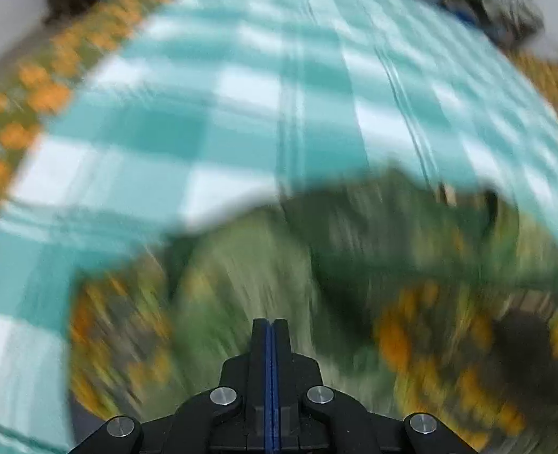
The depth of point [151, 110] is 310 mm.
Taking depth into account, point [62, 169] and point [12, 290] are 120 mm apart.
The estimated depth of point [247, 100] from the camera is 355 mm.
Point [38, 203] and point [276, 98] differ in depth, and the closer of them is point [38, 203].
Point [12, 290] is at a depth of 161 mm.
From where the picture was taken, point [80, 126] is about 271 mm away.
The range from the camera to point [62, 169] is 239 mm.
